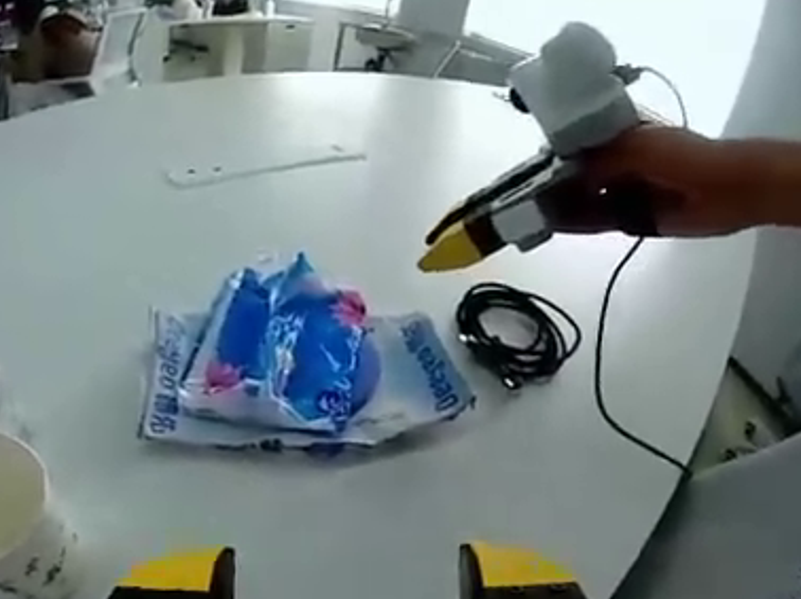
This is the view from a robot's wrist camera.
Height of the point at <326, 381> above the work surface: 18 millimeters
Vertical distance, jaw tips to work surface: 108 millimeters
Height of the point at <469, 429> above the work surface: 0 millimeters
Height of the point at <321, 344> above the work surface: 20 millimeters
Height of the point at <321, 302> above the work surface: 25 millimeters
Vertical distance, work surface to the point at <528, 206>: 134 millimeters
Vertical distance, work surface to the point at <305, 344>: 21 millimeters
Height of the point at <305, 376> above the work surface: 18 millimeters
